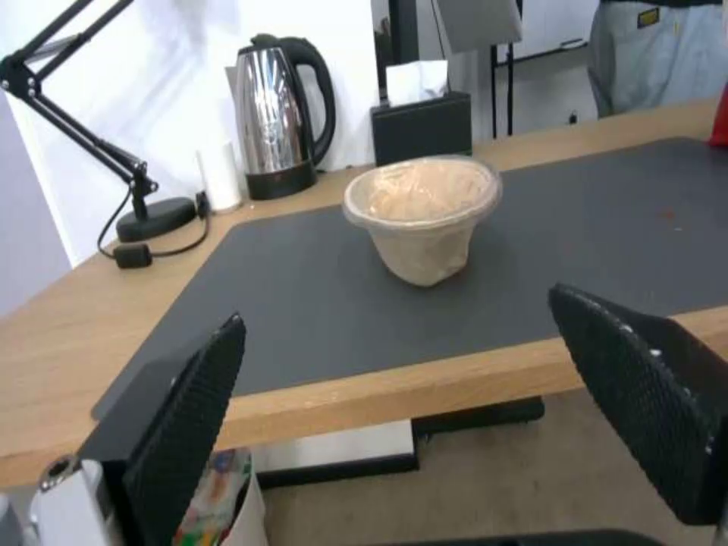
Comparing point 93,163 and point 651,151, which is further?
point 93,163

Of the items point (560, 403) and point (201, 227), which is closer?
point (201, 227)

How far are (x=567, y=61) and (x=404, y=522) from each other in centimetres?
251.2

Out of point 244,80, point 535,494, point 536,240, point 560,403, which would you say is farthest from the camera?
point 560,403

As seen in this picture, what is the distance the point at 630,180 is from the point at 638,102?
90.7 centimetres

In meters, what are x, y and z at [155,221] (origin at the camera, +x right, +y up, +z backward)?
(-0.374, 0.075, -0.660)

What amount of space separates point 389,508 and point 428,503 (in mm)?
114

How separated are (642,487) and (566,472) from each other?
185 mm

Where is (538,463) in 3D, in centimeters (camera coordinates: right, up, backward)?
(52.8, -42.5, -110.7)

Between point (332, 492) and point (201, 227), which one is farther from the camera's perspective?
point (332, 492)

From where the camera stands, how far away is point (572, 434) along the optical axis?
117.2 cm

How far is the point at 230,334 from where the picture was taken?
0.099 metres

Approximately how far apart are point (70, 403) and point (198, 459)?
0.296 metres

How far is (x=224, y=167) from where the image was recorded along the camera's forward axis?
68.6cm

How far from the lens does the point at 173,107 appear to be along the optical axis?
0.824 metres

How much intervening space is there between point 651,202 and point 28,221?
3.962 ft

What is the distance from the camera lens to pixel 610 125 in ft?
2.493

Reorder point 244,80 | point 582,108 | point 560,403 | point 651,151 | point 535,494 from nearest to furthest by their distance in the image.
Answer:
point 651,151 < point 244,80 < point 535,494 < point 560,403 < point 582,108

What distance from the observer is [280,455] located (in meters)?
1.159

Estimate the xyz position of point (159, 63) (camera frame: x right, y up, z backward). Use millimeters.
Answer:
(-445, 349, -797)

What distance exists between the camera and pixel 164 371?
8.3 cm

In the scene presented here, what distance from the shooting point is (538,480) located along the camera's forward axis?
1.063 metres

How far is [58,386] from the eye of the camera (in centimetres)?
31.9
